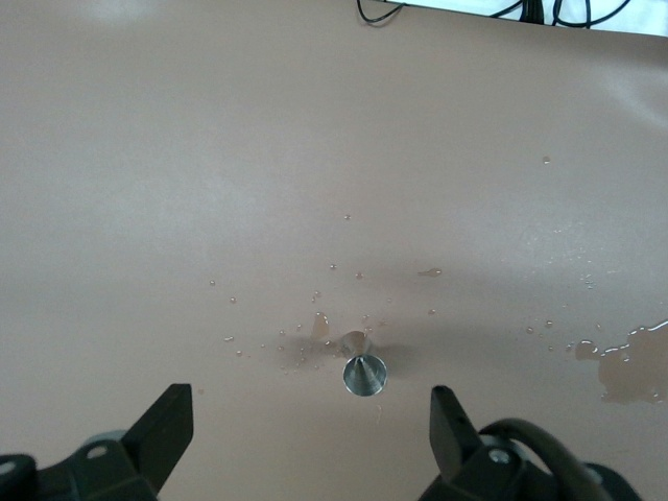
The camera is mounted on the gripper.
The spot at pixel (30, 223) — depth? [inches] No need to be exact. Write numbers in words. twenty-one inches
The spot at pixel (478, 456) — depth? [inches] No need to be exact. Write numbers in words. four inches
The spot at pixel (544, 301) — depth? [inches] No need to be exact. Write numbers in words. twenty-two inches
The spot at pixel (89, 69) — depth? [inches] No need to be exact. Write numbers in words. twenty-one inches
